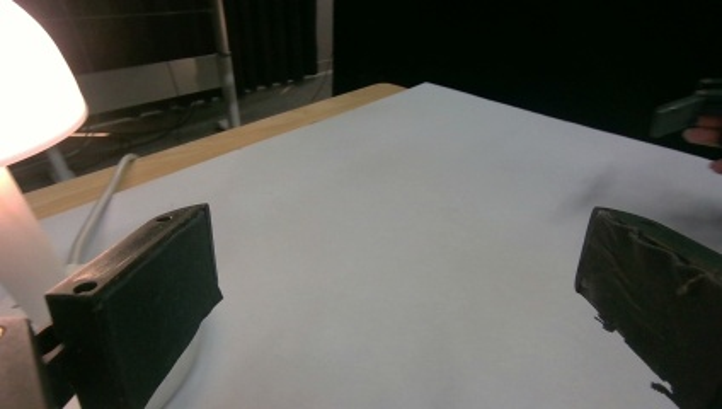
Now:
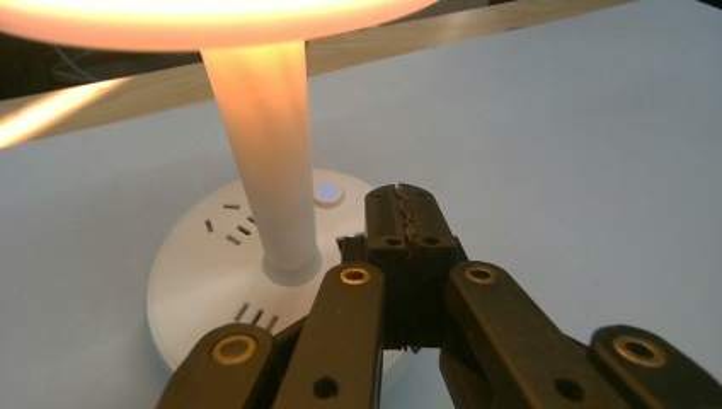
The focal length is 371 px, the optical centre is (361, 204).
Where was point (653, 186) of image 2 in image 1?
[395, 218]
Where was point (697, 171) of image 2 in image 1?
[427, 202]
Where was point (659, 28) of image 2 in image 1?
[416, 108]
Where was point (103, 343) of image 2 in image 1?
out of view
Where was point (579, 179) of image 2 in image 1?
[343, 225]
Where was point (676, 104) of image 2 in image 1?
[420, 159]
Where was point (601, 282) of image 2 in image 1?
[348, 293]
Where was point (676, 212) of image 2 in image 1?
[409, 232]
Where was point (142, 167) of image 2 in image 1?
out of view
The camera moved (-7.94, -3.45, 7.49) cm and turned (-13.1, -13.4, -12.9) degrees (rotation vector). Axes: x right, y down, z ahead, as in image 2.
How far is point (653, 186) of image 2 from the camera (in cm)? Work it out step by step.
Same point in image 1: (395, 218)
Lens distortion: small
Without the rotation = (395, 218) rotated by (13.1, 13.4, 12.9) degrees = (493, 149)
Disparity in x = 493 - 653 = -160 px
Pixels from centre = 493 - 361 = 132 px
Depth = (focal length * move right - pixels from centre * move ahead) / disparity = (371 * (-7.94) - 132 * 7.49) / (-160) = (-2945.74 - 988.68) / (-160) = -3934.42 / (-160) = 24.6 cm
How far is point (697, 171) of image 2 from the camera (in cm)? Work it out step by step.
Same point in image 1: (427, 202)
Lens distortion: small
Without the rotation = (427, 202) rotated by (13.1, 13.4, 12.9) degrees = (533, 140)
Disparity in x = 533 - 697 = -164 px
Pixels from centre = 533 - 361 = 172 px
Depth = (focal length * move right - pixels from centre * move ahead) / disparity = (371 * (-7.94) - 172 * 7.49) / (-164) = (-2945.74 - 1288.28) / (-164) = -4234.02 / (-164) = 25.8 cm
